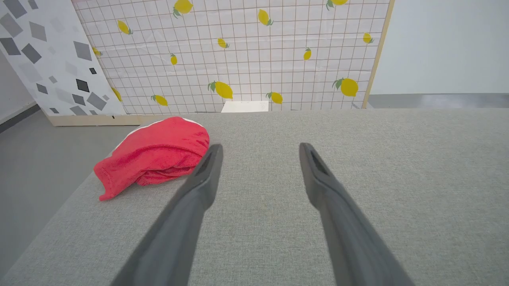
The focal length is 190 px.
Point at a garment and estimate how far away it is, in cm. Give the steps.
Pixel: (158, 155)
Edges: (95, 173), (208, 136)
Apparent span = √((208 - 95)² + (173 - 136)²) = 119 px
True span ≈ 17.6 cm
Depth = focal length × true span / apparent span = 190 × 17.6 / 119 = 28.1 cm
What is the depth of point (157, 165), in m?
0.263
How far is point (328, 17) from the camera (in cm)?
72.8
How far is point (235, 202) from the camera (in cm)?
25.1
